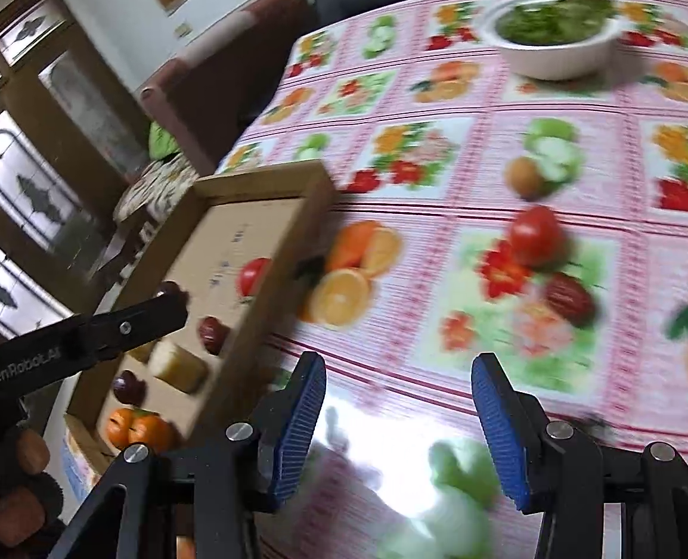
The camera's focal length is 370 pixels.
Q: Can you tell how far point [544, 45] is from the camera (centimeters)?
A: 23.8cm
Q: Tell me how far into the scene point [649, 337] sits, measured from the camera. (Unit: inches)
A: 5.1in
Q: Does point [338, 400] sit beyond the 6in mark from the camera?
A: yes
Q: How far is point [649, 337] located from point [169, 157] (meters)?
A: 2.729m
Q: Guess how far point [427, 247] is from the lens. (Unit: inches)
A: 9.1in
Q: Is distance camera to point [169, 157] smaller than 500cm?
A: yes
